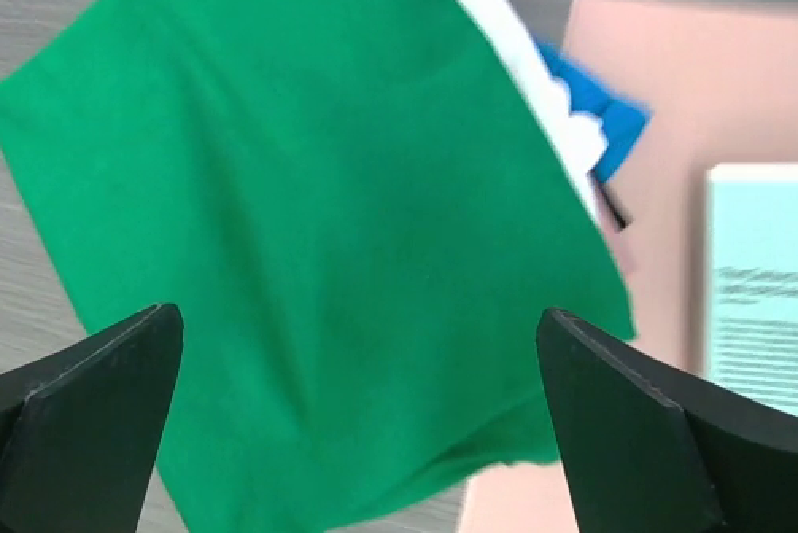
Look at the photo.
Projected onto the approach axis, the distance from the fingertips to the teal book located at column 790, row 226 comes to 0.10 meters.
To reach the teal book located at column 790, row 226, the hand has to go right.
